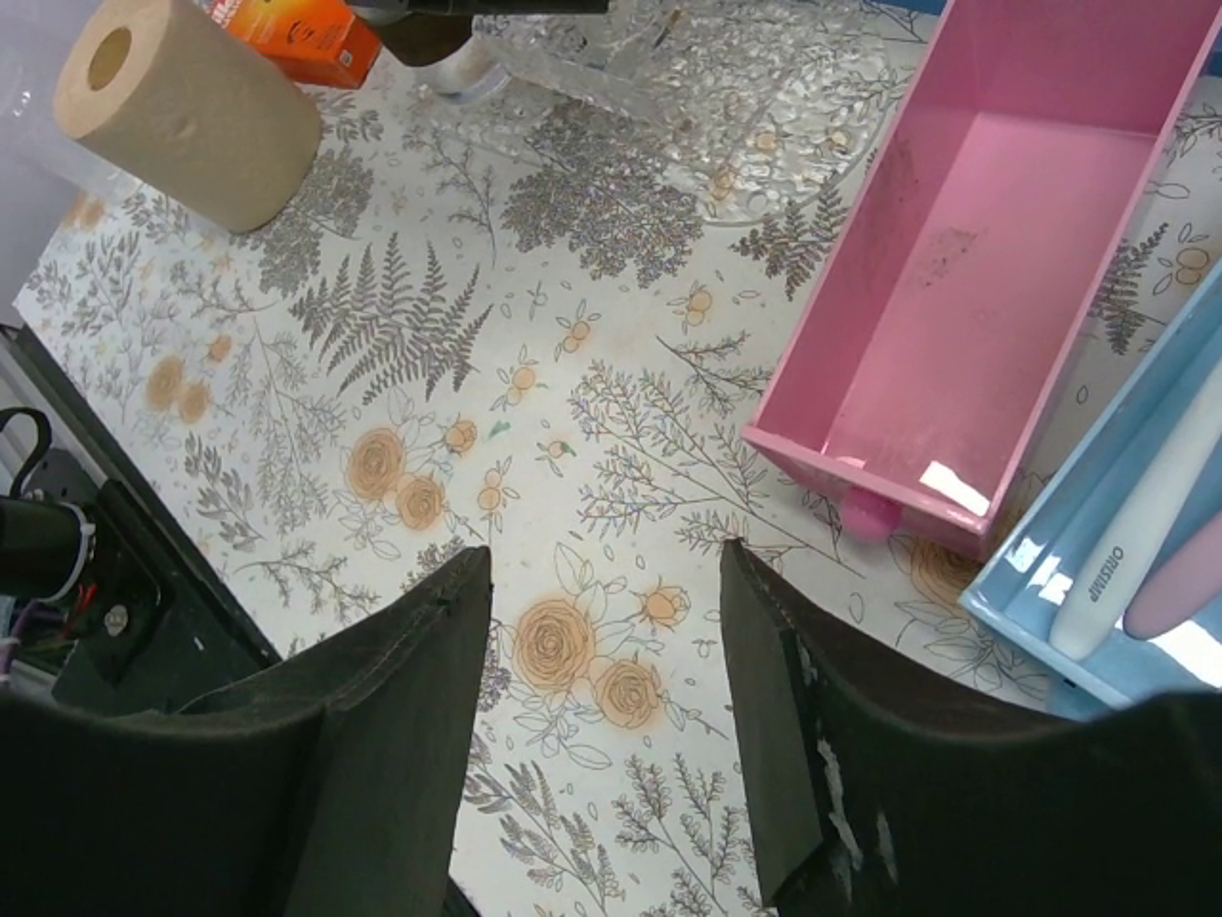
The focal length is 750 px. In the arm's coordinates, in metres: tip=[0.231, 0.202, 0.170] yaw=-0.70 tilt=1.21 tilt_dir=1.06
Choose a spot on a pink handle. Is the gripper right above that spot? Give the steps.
Pink handle: at (867, 514)
Going straight down, the gripper lands at: (796, 626)
Gap right in the picture ≈ 0.037 m
Gap up in the picture ≈ 0.030 m
Picture right, in the arm's axes = (cos(yaw), sin(yaw)) = (cos(-0.70), sin(-0.70)) = (0.765, -0.644)
Picture up, in the arm's axes = (-sin(yaw), cos(yaw)) = (0.644, 0.765)
Move = gap right · picture right + gap up · picture up = 0.037 · (0.765, -0.644) + 0.030 · (0.644, 0.765) = (0.048, -0.001) m
New position = tip + move = (0.231, 0.202) + (0.048, -0.001) = (0.279, 0.201) m
Length of the move = √(0.048² + (-0.001)²) = 0.048 m
Lined up (within 0.02 m)? 0.048 ≥ 0.02, so no
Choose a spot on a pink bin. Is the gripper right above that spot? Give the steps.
Pink bin: at (930, 344)
Going straight down, the gripper lands at: (796, 626)
Gap right in the picture ≈ 0.060 m
Gap up in the picture ≈ 0.101 m
Picture right, in the arm's axes = (cos(yaw), sin(yaw)) = (cos(-0.70), sin(-0.70)) = (0.765, -0.644)
Picture up, in the arm's axes = (-sin(yaw), cos(yaw)) = (0.644, 0.765)
Move = gap right · picture right + gap up · picture up = 0.060 · (0.765, -0.644) + 0.101 · (0.644, 0.765) = (0.111, 0.039) m
New position = tip + move = (0.231, 0.202) + (0.111, 0.039) = (0.342, 0.241) m
Length of the move = √(0.111² + 0.039²) = 0.118 m
Lined up (within 0.02 m)? 0.118 ≥ 0.02, so no
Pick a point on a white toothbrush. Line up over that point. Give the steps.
White toothbrush: at (1117, 564)
Going straight down, the gripper lands at: (796, 626)
Gap right in the picture ≈ 0.103 m
Gap up in the picture ≈ 0.012 m
Picture right, in the arm's axes = (cos(yaw), sin(yaw)) = (cos(-0.70), sin(-0.70)) = (0.765, -0.644)
Picture up, in the arm's axes = (-sin(yaw), cos(yaw)) = (0.644, 0.765)
Move = gap right · picture right + gap up · picture up = 0.103 · (0.765, -0.644) + 0.012 · (0.644, 0.765) = (0.087, -0.057) m
New position = tip + move = (0.231, 0.202) + (0.087, -0.057) = (0.318, 0.145) m
Length of the move = √(0.087² + (-0.057)²) = 0.104 m
Lined up before the move (within 0.02 m)? 0.104 ≥ 0.02, so no
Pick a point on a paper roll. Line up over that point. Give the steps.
Paper roll: at (163, 94)
Going straight down, the gripper lands at: (796, 626)
Gap right in the picture ≈ -0.301 m
Gap up in the picture ≈ 0.289 m
Picture right, in the arm's axes = (cos(yaw), sin(yaw)) = (cos(-0.70), sin(-0.70)) = (0.765, -0.644)
Picture up, in the arm's axes = (-sin(yaw), cos(yaw)) = (0.644, 0.765)
Move = gap right · picture right + gap up · picture up = -0.301 · (0.765, -0.644) + 0.289 · (0.644, 0.765) = (-0.044, 0.415) m
New position = tip + move = (0.231, 0.202) + (-0.044, 0.415) = (0.187, 0.617) m
Length of the move = √((-0.044)² + 0.415²) = 0.417 m
Lined up before the move (within 0.02 m)? 0.417 ≥ 0.02, so no
